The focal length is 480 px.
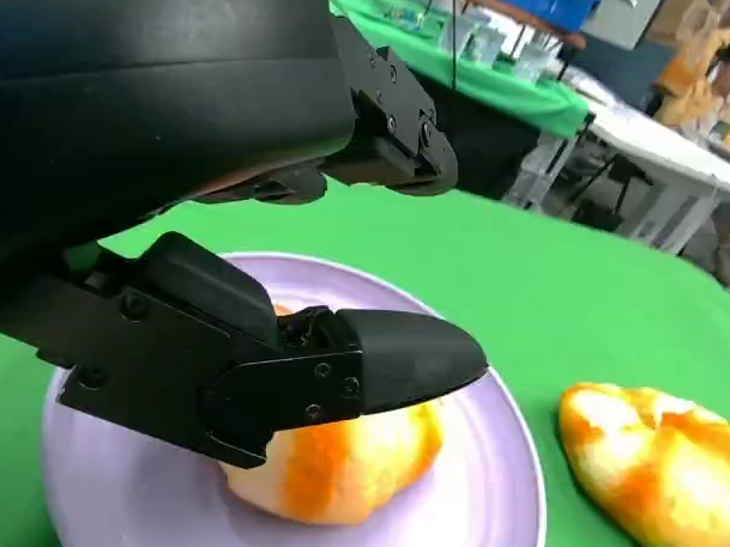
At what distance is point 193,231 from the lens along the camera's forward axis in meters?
0.302

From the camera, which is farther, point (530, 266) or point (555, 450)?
point (530, 266)

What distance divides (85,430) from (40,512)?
2.7 cm

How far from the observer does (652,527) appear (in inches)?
8.10

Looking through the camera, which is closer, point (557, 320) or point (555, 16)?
point (557, 320)

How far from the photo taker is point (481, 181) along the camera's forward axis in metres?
0.920

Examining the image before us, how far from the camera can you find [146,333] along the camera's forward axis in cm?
8.2

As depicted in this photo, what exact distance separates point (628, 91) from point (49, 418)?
5.721ft

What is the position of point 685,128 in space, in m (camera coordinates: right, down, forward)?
(1.744, -0.795, 2.548)

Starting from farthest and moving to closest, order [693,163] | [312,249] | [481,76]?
[693,163] > [481,76] > [312,249]

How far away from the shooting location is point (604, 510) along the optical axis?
0.733ft

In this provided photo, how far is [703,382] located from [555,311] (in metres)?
0.120

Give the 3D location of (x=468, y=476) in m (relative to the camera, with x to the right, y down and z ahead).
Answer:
(0.045, 0.090, 0.208)

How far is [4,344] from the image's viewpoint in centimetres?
19.4

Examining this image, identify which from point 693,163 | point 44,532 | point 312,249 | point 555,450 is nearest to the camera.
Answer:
point 44,532

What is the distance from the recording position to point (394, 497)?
0.629 feet

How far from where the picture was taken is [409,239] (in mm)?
391

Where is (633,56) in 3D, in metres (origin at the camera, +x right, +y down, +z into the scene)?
(0.816, -0.663, 1.421)

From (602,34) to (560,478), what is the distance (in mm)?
1155

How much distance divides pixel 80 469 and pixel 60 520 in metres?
0.020

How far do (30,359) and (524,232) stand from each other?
43.4 centimetres

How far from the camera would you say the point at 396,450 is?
16.5cm

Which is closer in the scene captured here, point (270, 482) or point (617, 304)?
point (270, 482)
